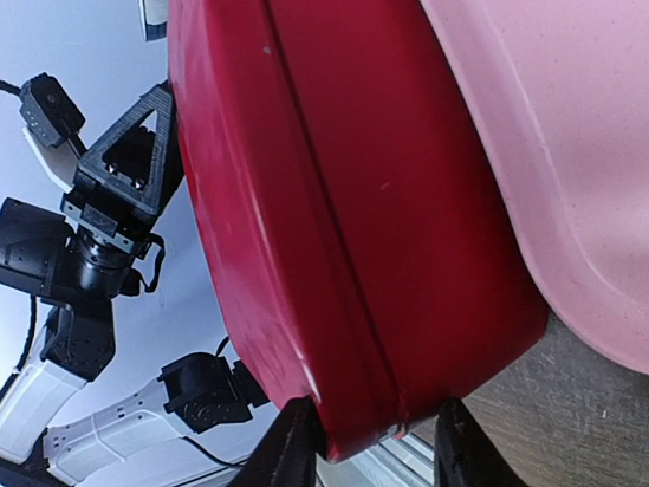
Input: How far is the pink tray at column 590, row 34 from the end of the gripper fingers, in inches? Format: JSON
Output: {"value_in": 4.0}
